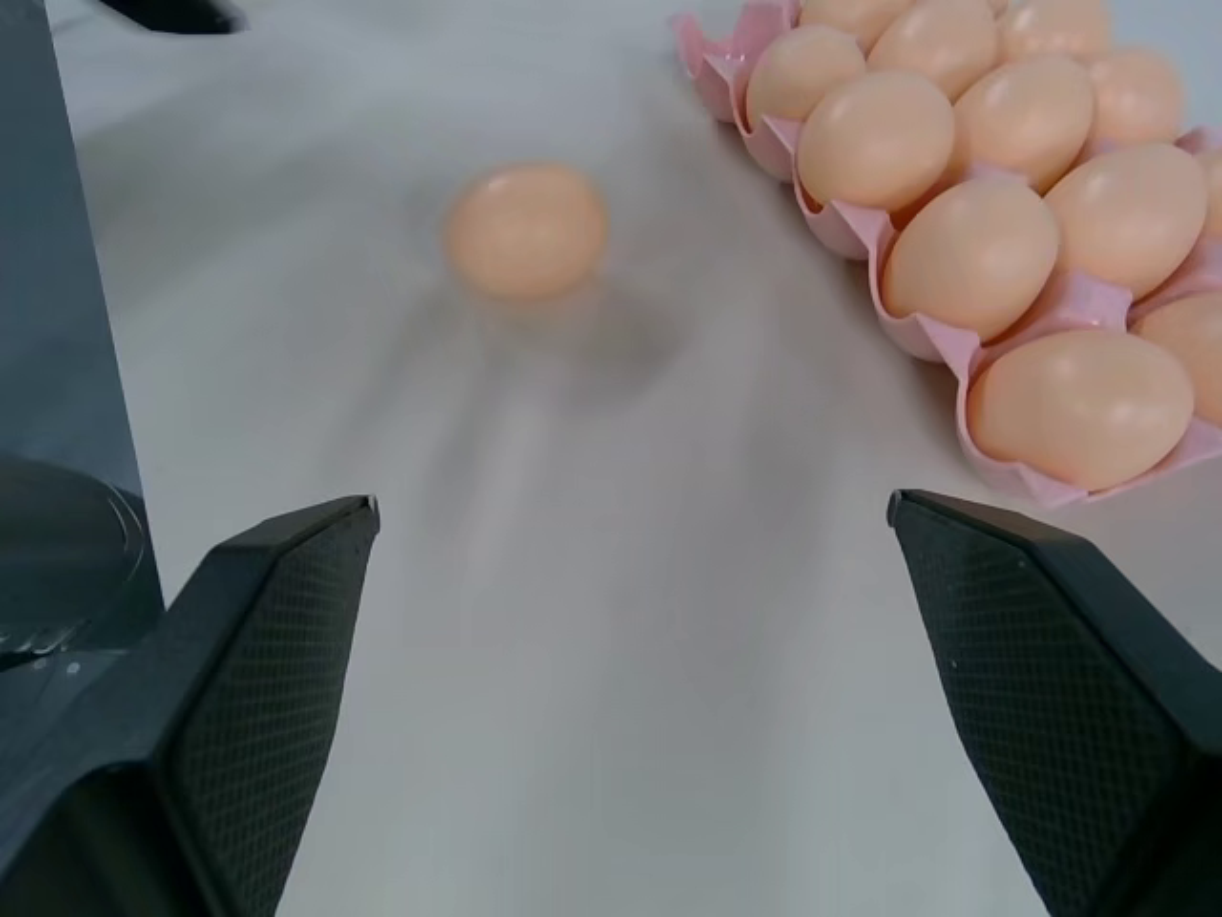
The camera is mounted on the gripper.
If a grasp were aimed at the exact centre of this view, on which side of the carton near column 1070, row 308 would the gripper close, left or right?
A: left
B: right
A

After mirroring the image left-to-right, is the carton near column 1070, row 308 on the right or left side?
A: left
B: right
A

